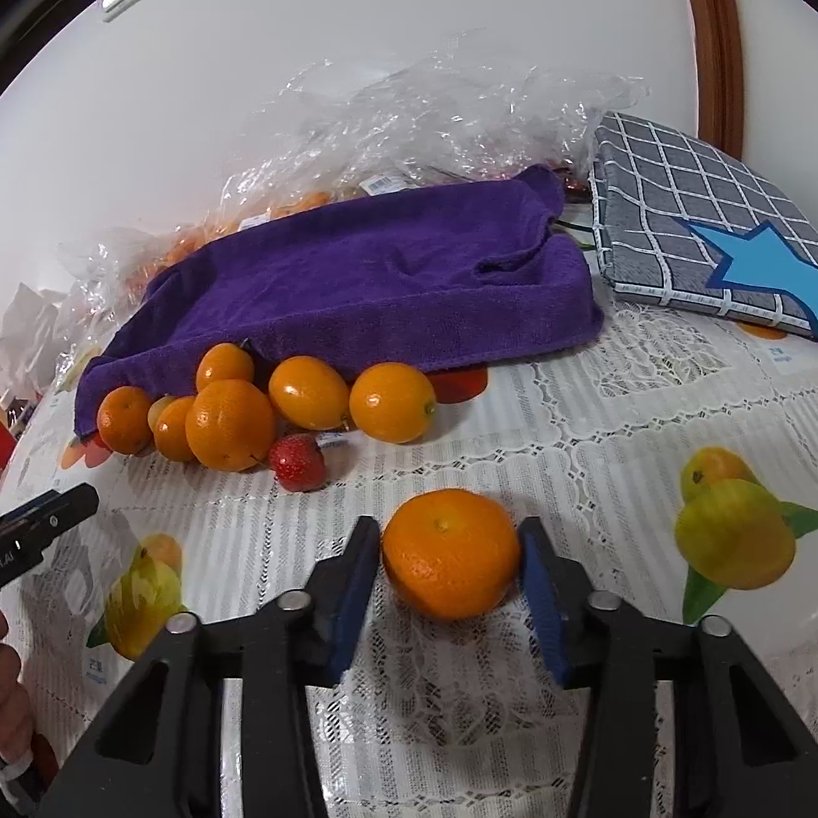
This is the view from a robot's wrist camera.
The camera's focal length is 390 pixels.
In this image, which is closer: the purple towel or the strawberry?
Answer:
strawberry
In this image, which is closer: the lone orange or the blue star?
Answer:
lone orange
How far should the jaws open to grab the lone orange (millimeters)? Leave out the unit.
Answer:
39
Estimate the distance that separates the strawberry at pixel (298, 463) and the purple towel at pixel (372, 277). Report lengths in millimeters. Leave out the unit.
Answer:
164
